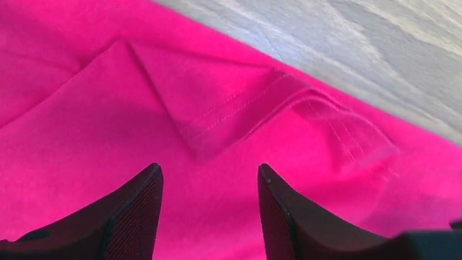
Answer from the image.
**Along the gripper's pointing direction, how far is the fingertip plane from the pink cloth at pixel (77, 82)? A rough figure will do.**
3 cm

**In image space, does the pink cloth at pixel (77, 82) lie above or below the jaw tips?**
above

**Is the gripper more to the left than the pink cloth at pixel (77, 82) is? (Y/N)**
N

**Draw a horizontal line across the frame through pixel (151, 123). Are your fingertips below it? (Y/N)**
Y

